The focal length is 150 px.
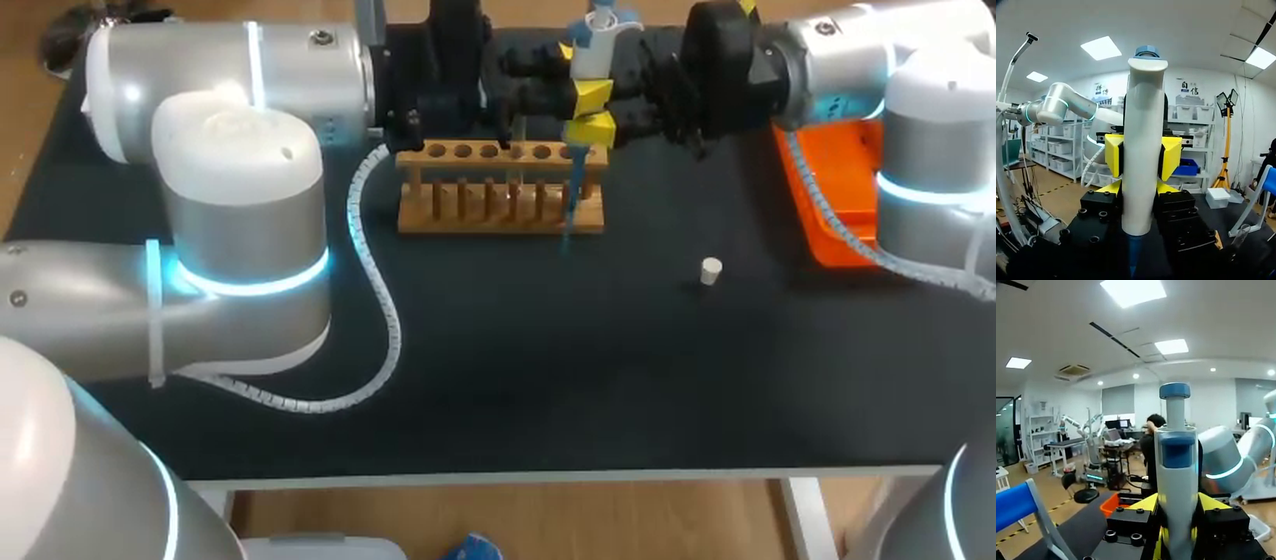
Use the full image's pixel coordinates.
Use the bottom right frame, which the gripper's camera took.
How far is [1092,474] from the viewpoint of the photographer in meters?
2.632

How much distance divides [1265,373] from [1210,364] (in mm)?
1906

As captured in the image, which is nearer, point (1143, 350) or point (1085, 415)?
point (1143, 350)

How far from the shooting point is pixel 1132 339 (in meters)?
2.630

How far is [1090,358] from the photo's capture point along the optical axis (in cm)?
334.7

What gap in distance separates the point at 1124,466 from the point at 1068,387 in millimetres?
3661

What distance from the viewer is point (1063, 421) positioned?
8.705ft

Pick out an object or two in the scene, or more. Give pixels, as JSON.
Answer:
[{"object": "pipette", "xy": [1177, 495]}]

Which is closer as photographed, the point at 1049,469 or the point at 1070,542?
the point at 1070,542

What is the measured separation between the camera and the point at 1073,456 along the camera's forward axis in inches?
197.59

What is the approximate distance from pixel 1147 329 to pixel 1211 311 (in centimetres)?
106.2

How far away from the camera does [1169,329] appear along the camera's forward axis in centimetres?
220.2

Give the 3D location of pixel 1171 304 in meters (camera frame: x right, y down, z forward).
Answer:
(0.324, -1.523, 1.559)

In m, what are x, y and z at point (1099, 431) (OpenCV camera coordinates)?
(-0.796, 0.224, 3.258)

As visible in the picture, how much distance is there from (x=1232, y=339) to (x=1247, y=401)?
301.2 cm

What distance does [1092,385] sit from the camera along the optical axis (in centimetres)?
572.5

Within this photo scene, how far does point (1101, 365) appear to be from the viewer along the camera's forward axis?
12.694 ft

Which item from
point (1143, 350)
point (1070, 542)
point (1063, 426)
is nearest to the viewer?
point (1070, 542)
